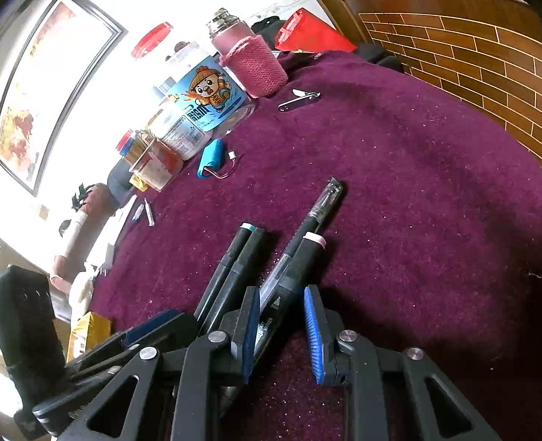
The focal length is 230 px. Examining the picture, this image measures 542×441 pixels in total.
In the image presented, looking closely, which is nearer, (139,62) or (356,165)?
(356,165)

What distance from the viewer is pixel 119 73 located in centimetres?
111.3

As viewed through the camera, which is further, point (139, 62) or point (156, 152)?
point (139, 62)

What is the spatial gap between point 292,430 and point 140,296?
0.25m

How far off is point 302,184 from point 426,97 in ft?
0.44

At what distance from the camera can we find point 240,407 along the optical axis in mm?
103

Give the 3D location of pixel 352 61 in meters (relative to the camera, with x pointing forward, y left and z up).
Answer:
(0.233, -0.104, 0.212)

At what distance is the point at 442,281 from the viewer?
0.272ft

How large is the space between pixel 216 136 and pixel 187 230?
0.18 meters

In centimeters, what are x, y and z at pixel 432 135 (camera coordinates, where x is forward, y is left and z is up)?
(12.0, -11.0, 6.1)

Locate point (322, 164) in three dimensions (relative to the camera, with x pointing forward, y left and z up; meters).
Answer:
(0.179, -0.041, 0.046)

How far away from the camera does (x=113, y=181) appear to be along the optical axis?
57.53 inches

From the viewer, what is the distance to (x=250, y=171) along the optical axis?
0.24 metres

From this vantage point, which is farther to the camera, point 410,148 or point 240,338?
point 410,148

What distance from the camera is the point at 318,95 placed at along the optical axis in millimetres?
242

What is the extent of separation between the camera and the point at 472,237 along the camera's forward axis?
81 millimetres

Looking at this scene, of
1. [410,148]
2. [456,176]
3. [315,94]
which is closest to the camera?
[456,176]

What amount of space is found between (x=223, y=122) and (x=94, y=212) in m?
1.68

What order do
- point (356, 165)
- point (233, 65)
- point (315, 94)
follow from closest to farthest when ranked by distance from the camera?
point (356, 165), point (315, 94), point (233, 65)

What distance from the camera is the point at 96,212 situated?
1.41m

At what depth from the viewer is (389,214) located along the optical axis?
12.0cm

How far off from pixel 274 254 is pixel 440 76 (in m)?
0.89

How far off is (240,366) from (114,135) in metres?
1.98
